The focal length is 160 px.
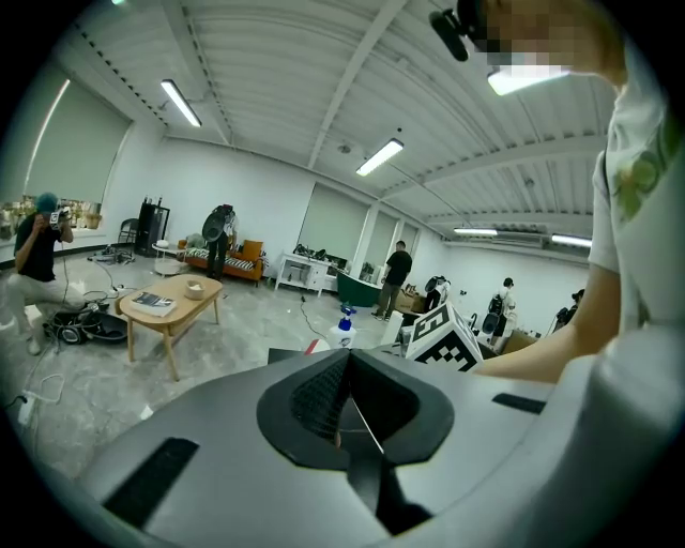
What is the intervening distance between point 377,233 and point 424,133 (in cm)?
288.9

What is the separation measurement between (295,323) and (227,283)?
159.9 cm

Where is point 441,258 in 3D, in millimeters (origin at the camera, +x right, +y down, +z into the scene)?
(3346, -493, 5155)

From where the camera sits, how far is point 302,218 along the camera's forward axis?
11.720 ft

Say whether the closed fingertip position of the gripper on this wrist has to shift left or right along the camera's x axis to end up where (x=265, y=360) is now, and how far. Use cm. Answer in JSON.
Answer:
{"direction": "left", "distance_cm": 71.7}

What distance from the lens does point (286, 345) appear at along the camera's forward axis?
1.577m

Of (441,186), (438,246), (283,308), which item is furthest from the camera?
(438,246)

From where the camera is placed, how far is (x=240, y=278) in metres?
2.940

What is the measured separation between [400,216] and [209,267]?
4.758m

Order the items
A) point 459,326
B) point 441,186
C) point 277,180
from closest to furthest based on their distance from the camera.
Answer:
point 459,326, point 441,186, point 277,180

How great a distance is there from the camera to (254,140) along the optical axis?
8.483ft

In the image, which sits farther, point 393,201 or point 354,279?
point 393,201

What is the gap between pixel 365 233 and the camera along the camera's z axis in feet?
13.715

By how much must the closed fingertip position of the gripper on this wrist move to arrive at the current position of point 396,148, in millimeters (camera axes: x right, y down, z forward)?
(644, -1644, 1608)

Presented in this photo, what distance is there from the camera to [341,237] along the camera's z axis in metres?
4.030

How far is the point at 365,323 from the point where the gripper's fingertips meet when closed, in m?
2.848

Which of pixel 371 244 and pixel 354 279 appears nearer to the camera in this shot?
pixel 354 279

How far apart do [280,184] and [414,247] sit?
410.4 centimetres

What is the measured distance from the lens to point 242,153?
277.4cm

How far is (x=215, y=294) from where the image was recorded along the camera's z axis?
1.219 meters

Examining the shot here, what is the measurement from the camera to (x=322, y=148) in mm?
2611

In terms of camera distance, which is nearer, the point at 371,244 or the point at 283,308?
the point at 283,308

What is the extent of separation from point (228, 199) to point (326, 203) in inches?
89.09

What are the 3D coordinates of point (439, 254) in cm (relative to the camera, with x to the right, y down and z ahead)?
(322.0, -63.2, 508.7)

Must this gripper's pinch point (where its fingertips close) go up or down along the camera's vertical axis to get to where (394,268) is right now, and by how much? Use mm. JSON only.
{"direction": "up", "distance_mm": 142}

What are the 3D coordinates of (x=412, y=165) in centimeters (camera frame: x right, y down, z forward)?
(116.8, -187.0, 239.9)

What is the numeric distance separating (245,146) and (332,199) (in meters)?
2.327
